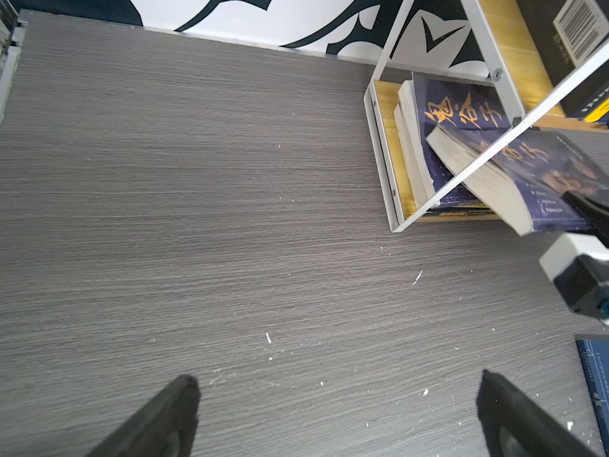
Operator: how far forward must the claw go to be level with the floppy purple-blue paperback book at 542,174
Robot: Approximately 21.9 cm.
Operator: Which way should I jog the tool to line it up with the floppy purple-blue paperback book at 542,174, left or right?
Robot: Right.
